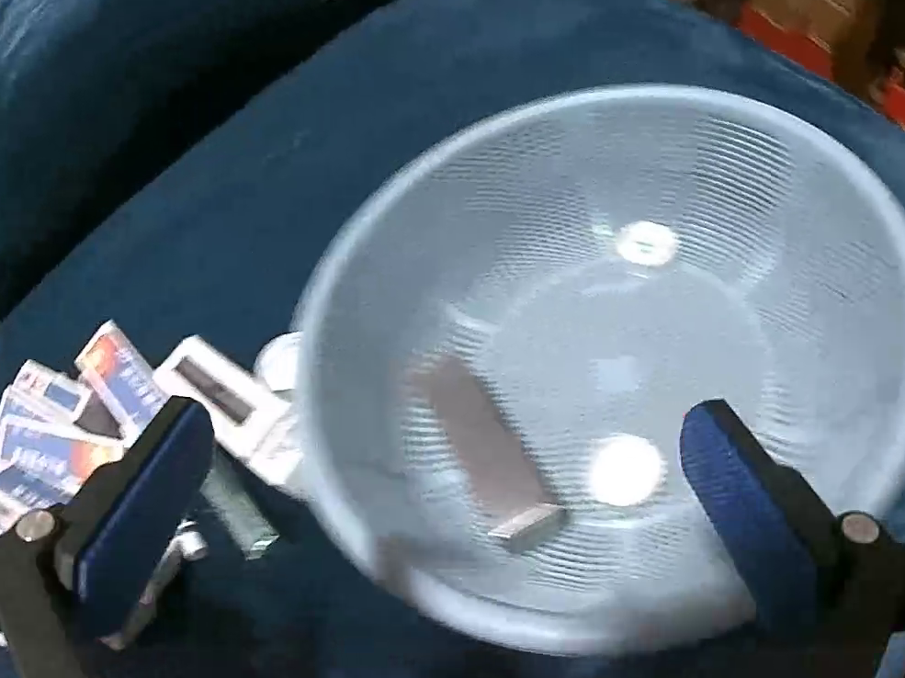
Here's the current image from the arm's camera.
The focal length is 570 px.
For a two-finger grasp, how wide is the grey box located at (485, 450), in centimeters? Close to 2.9 centimeters.
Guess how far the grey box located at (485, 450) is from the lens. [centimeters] 23.8 centimeters or so.
